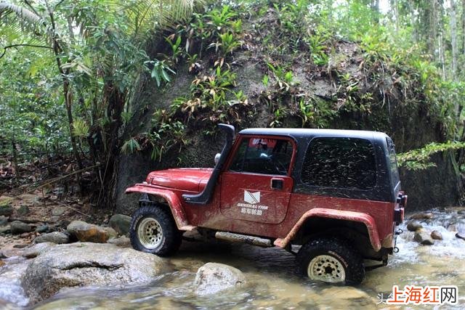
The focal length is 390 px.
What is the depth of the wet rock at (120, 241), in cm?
607.0
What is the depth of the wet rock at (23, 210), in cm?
779.7
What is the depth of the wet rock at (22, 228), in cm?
695.5
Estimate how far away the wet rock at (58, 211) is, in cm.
782.8
